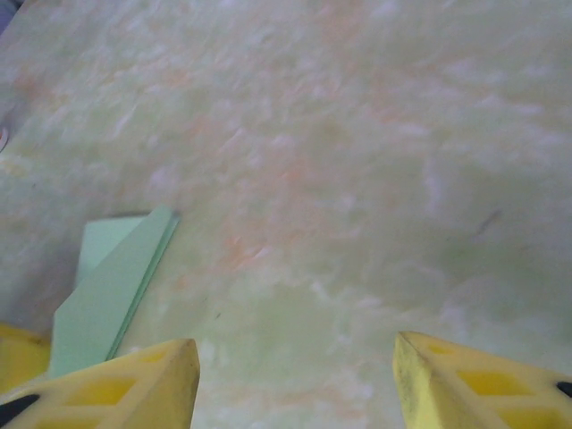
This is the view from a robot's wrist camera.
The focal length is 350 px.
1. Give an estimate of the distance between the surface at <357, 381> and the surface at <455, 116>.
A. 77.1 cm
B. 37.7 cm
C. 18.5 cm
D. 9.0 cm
C
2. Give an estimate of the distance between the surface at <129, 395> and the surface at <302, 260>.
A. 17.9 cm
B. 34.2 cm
A
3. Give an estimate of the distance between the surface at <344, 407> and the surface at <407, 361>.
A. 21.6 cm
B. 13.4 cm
B
